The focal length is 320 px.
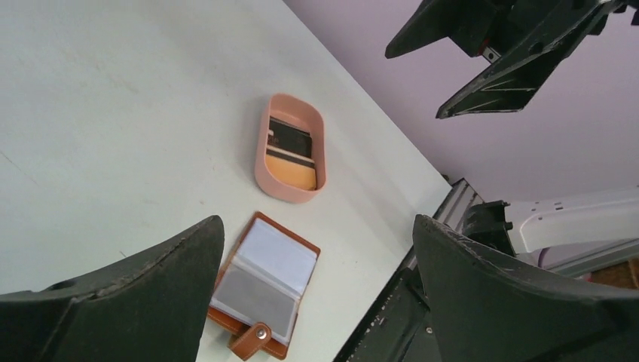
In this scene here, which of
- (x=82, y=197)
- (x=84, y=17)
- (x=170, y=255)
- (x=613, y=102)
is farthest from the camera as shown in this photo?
(x=613, y=102)

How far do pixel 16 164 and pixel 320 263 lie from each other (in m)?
0.351

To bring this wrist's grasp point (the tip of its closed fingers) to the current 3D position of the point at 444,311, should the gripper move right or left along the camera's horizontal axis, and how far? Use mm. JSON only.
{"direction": "right", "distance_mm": 44}

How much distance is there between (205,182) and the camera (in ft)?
1.370

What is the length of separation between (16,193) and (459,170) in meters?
0.810

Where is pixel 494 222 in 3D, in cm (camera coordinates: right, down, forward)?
(25.4, 5.9, 47.2)

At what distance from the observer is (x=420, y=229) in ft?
0.456

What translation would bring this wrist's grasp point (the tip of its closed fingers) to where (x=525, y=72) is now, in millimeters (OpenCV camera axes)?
(165, -105, 108)

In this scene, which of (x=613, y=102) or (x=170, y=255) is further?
(x=613, y=102)

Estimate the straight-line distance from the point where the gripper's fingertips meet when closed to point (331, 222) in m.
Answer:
0.352

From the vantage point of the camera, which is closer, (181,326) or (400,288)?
(181,326)

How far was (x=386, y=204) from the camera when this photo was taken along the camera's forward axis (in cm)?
59.2

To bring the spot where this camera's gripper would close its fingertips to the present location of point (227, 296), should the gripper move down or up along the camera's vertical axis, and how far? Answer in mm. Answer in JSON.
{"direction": "down", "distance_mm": 101}

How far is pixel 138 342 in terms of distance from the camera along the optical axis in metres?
0.080

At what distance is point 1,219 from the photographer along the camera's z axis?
0.289 meters

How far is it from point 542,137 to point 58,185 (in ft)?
2.694

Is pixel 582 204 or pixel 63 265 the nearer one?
pixel 63 265

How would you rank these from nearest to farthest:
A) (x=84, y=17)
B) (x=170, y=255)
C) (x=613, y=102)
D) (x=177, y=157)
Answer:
(x=170, y=255) → (x=177, y=157) → (x=84, y=17) → (x=613, y=102)

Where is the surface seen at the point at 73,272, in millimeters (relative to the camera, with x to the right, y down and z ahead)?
(-228, 83, 295)

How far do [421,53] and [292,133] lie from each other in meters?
0.409

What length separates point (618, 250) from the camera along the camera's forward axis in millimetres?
656

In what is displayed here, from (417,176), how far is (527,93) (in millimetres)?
435

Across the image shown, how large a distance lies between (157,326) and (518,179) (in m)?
0.821

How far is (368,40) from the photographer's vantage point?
2.632 ft

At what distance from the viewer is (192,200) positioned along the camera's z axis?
0.395m

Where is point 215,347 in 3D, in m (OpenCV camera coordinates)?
(-0.106, 0.166, 0.323)

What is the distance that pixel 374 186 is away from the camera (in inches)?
23.77
